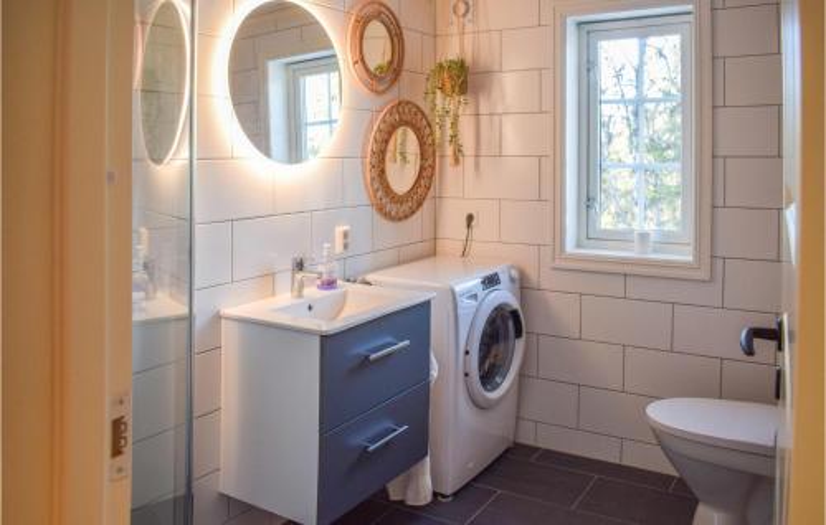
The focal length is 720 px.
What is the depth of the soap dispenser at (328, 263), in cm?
262.3
